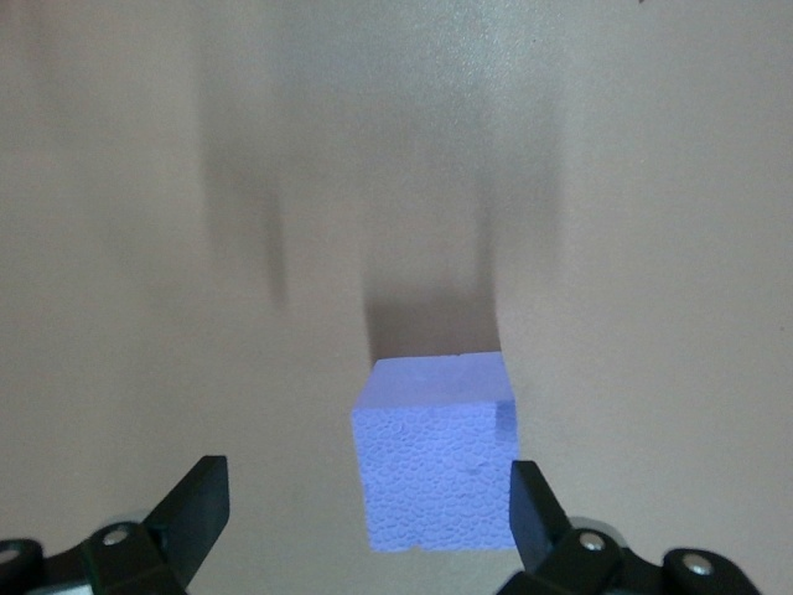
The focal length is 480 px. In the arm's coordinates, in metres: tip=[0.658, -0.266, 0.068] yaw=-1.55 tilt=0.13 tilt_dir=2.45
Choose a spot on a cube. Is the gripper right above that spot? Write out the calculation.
Cube: pixel (433, 451)
Where the gripper would land: (375, 466)
Gap right in the picture ~ 0.021 m
Gap up in the picture ~ 0.007 m
Picture right, in the arm's axes = (cos(yaw), sin(yaw)) = (cos(-1.55), sin(-1.55)) = (0.021, -1.000)
Picture up, in the arm's axes = (-sin(yaw), cos(yaw)) = (1.000, 0.021)
Move = gap right * picture right + gap up * picture up = 0.021 * (0.021, -1.000) + 0.007 * (1.000, 0.021) = (0.007, -0.021) m
Goal = tip + move = (0.658, -0.266) + (0.007, -0.021) = (0.665, -0.287) m
Distance to move = sqrt(0.007**2 + (-0.021)**2) = 0.022 m
Lined up (within 0.02 m)? 0.022 >= 0.02, so no
